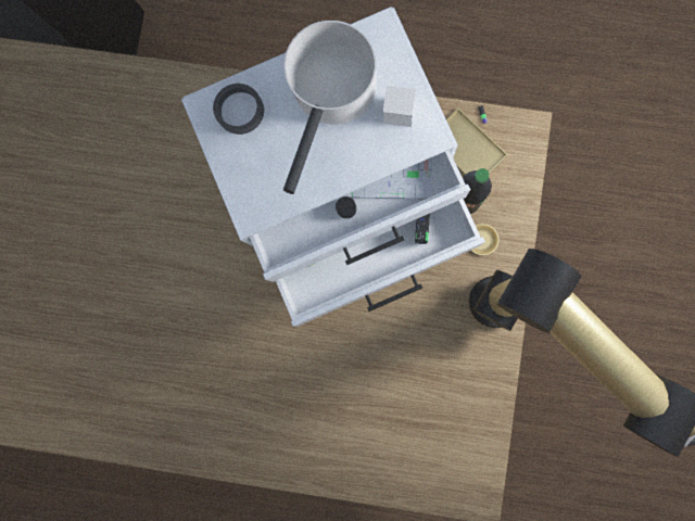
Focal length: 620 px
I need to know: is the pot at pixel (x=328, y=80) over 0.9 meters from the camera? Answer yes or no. yes
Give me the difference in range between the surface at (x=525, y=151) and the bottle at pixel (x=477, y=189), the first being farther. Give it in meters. 0.23 meters
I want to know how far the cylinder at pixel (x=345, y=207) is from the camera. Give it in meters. 1.26 meters
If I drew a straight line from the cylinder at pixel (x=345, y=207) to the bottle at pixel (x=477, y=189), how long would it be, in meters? 0.34 meters
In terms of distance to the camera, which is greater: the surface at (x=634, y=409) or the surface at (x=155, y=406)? the surface at (x=155, y=406)
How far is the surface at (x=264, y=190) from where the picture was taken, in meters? 1.22 meters
